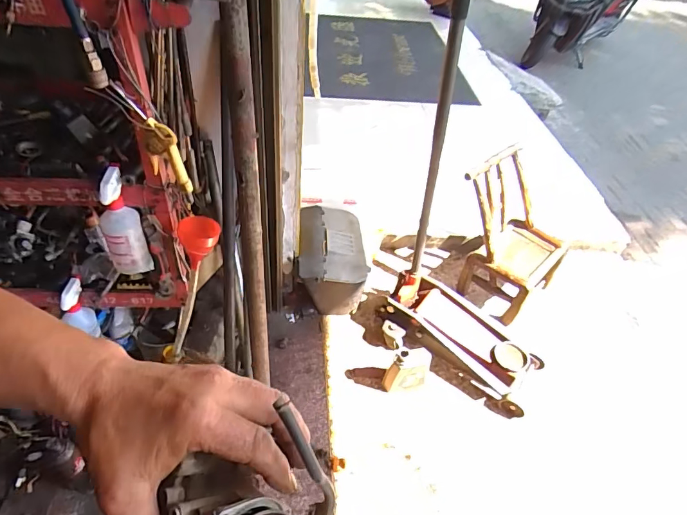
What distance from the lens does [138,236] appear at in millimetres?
838

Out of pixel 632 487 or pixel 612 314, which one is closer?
pixel 632 487

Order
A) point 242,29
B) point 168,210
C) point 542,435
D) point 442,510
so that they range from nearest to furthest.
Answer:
point 242,29 → point 168,210 → point 442,510 → point 542,435

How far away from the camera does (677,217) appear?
2259 millimetres

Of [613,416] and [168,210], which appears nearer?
[168,210]

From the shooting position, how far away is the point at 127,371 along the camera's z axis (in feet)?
0.89

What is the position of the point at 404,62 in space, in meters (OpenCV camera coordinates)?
(0.366, -1.182, 2.654)

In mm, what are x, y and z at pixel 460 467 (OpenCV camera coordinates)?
(327, 591, 1227)

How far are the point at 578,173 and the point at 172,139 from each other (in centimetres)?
215.1

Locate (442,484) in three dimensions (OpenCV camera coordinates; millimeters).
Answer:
(268, 617, 1185)

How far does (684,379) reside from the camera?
58.49 inches

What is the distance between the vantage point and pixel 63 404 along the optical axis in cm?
25.3

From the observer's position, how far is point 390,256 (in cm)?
171.8

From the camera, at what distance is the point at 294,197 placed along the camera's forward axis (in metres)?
1.27

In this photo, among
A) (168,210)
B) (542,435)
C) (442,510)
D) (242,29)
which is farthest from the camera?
(542,435)

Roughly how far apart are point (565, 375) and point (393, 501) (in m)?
0.70

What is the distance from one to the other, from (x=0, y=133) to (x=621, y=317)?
1933 mm

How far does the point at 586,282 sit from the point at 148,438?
1.79 metres

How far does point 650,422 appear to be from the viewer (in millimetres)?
1349

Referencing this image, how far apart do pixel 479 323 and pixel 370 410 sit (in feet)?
1.48

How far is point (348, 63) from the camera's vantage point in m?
2.70

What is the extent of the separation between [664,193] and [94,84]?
8.646ft
